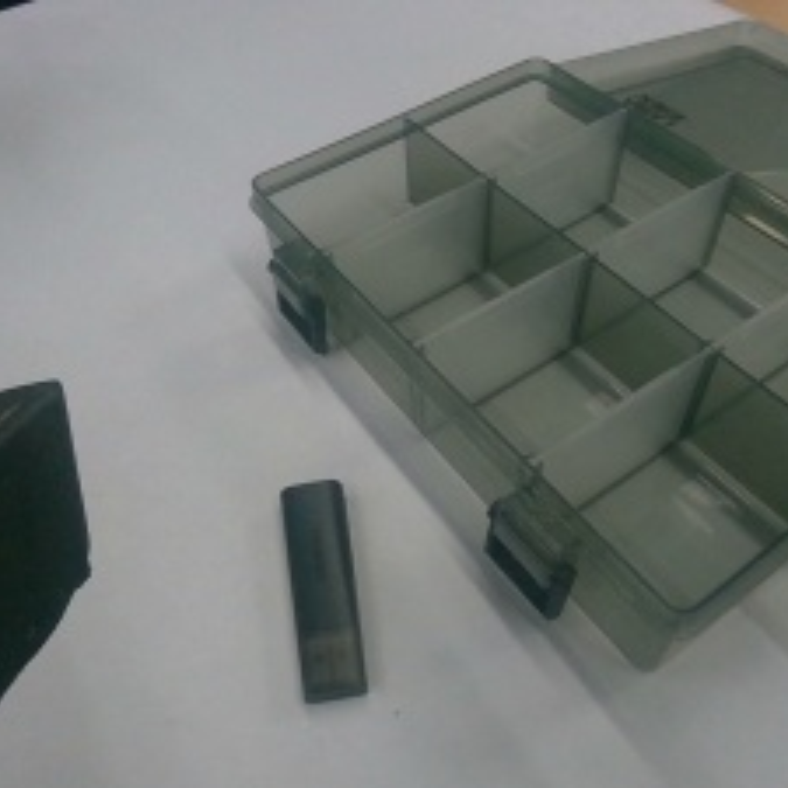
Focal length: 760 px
Input: Suppose two grippers wait at opposite side edges of the image. Which one, left or right, has the longer reach to the box latch?
Output: left
Input: Pushing it away from the image centre, which direction does the box latch go: left or right?
Output: right
